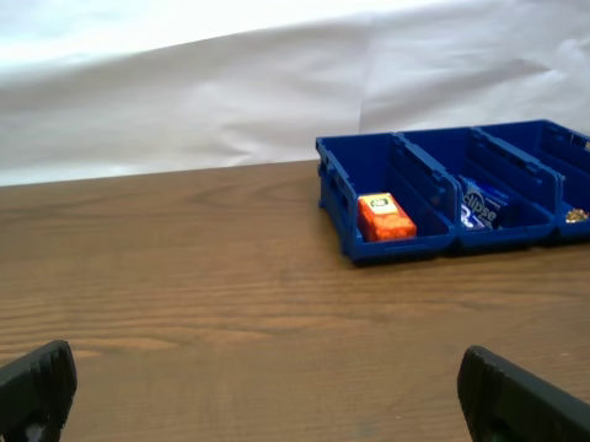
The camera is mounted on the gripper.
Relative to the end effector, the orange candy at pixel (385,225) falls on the right.
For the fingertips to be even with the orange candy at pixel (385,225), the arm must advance 27.6 cm.
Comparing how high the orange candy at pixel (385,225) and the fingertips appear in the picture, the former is higher.
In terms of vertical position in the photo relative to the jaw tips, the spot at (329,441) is further down.
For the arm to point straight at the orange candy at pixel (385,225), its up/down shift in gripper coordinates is 9.9 cm down.
